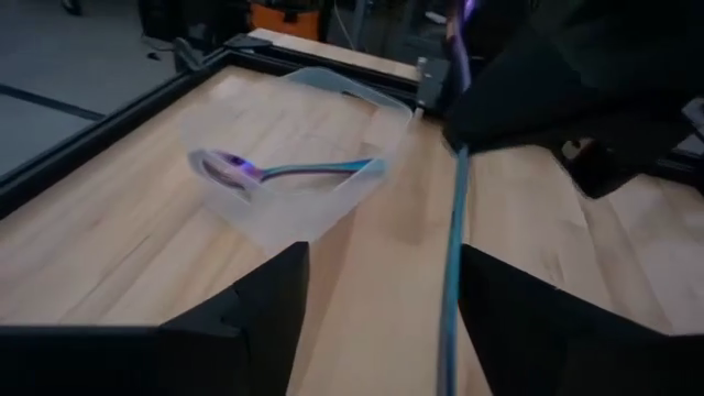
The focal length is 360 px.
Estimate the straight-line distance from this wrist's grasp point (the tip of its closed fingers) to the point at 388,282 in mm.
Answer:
203

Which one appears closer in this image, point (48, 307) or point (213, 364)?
point (213, 364)

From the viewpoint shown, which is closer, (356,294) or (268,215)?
(356,294)

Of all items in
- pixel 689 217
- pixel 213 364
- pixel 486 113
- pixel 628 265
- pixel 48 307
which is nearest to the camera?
pixel 213 364

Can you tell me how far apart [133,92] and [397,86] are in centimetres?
191.1

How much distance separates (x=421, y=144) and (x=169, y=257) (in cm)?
32.7

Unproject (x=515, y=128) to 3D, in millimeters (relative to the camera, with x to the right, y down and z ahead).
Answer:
(49, -22, 108)

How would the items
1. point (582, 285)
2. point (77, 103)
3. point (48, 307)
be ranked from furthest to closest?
point (77, 103) > point (582, 285) > point (48, 307)

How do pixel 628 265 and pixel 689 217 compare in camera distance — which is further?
pixel 689 217

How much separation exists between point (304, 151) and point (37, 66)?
7.937ft

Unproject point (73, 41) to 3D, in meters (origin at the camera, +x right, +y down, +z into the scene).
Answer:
(-1.799, -1.026, 2.255)

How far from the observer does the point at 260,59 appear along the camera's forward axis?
55.1 cm

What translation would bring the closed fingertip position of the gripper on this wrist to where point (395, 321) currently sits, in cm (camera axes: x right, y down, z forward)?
(2.2, 7.5, 16.8)

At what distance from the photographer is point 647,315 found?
0.324 m

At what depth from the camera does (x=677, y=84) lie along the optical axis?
0.330 ft

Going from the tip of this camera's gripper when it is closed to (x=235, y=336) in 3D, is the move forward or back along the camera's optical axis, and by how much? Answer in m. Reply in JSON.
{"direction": "back", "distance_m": 0.054}

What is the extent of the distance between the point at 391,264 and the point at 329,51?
47.6cm

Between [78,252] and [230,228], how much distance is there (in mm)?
115

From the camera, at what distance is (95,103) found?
1.814m

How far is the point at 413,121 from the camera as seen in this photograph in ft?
1.694

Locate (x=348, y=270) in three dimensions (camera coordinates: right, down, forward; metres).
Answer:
(-0.005, 0.059, 0.307)

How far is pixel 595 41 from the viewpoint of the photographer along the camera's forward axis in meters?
0.100

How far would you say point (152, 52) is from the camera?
2.316 m

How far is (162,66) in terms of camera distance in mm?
2201

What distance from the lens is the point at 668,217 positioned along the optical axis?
445mm

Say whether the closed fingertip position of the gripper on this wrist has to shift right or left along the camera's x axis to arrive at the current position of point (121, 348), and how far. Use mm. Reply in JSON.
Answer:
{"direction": "left", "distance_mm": 32}

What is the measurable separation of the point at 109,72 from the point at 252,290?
2.557 metres
